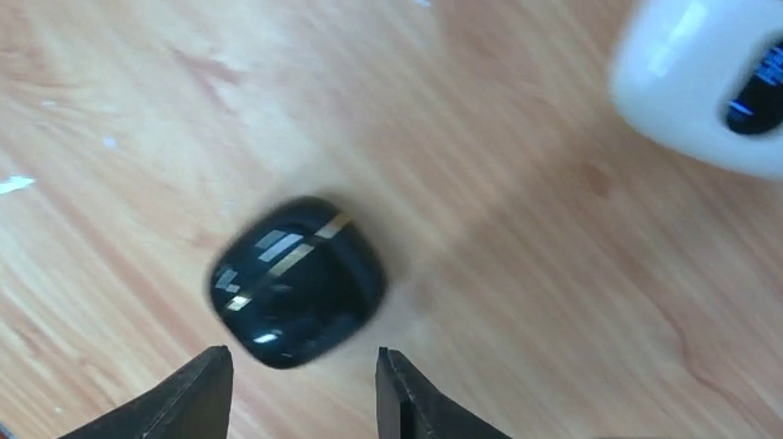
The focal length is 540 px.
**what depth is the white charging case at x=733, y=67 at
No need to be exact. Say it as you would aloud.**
one hundred one millimetres

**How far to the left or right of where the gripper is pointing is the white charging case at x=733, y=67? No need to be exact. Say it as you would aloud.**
right eighty-four millimetres

